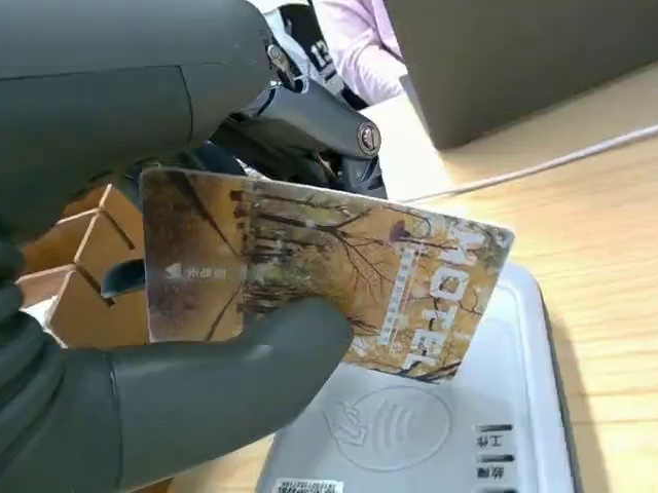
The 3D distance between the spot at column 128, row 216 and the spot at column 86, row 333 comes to 0.06 m.
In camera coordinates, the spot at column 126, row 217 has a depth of 0.21 m.
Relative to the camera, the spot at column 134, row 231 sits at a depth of 0.21 m.
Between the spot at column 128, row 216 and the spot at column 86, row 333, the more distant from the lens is the spot at column 128, row 216.
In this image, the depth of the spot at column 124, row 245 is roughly 0.21 m.
